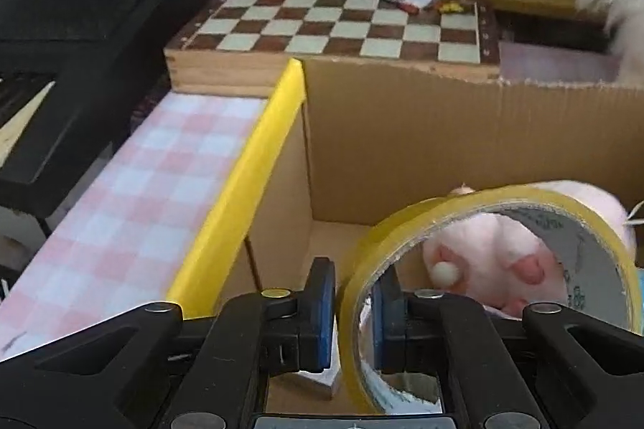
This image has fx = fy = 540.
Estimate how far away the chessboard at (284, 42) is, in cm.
46.8
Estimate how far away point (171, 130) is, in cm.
41.9
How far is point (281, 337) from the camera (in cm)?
9.1
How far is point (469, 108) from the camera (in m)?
0.27
